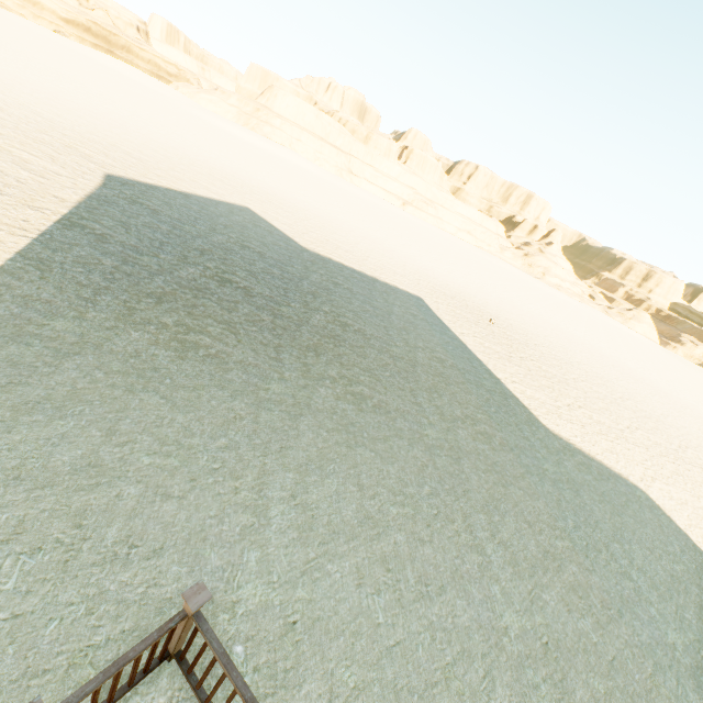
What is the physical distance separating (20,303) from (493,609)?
877 cm

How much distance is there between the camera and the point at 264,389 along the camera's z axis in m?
6.76

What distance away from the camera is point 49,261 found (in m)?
7.12

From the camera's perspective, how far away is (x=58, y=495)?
378cm

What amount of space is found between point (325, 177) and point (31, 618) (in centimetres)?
6545

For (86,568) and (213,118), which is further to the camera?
(213,118)

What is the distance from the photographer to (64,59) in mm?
36906

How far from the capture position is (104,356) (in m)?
5.69

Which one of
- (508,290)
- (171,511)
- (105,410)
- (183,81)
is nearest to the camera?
(171,511)

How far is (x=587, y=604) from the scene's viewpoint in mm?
5824

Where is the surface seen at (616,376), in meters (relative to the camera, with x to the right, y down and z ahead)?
(18.99, 1.77, 25.16)

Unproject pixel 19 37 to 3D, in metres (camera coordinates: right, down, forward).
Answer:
(-33.62, -31.73, 35.56)

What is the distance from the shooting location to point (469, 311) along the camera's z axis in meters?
21.3

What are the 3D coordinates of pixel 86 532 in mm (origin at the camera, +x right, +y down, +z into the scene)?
(-2734, 1862, 3623)

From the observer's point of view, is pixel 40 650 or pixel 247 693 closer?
pixel 247 693

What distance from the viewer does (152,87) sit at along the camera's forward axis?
5716 centimetres

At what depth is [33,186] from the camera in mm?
9602

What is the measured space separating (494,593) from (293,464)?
11.6 ft

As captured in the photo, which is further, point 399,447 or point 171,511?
point 399,447

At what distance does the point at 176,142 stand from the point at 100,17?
253 ft

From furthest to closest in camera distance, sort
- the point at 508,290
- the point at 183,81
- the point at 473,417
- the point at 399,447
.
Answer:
the point at 183,81 > the point at 508,290 > the point at 473,417 > the point at 399,447

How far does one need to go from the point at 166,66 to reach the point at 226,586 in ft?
321

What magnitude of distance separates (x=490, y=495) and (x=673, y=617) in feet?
12.4
